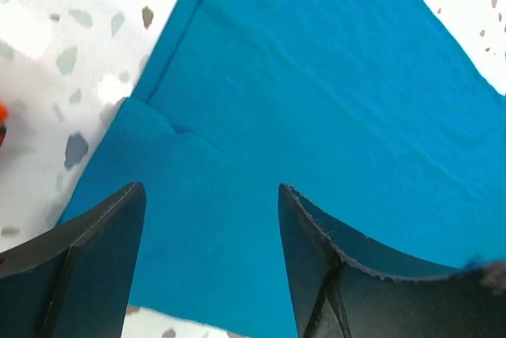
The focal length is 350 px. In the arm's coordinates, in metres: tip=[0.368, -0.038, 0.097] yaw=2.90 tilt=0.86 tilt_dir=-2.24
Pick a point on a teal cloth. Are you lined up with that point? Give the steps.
Teal cloth: pixel (303, 70)
Spot straight below the gripper: (155, 160)
Error right in the image ≈ 0.118 m
Error up in the image ≈ 0.062 m
Image right, in the arm's axes = (cos(yaw), sin(yaw)) = (cos(2.90), sin(2.90)) = (-0.971, 0.239)
Image up, in the arm's axes = (-sin(yaw), cos(yaw)) = (-0.239, -0.971)
Move = error right × image right + error up × image up = 0.118 × (-0.971, 0.239) + 0.062 × (-0.239, -0.971) = (-0.129, -0.032) m
Target = tip + move = (0.368, -0.038) + (-0.129, -0.032) = (0.239, -0.070) m
Length of the move = √((-0.129)² + (-0.032)²) = 0.133 m
Lined up (within 0.02 m)? 0.133 ≥ 0.02, so no
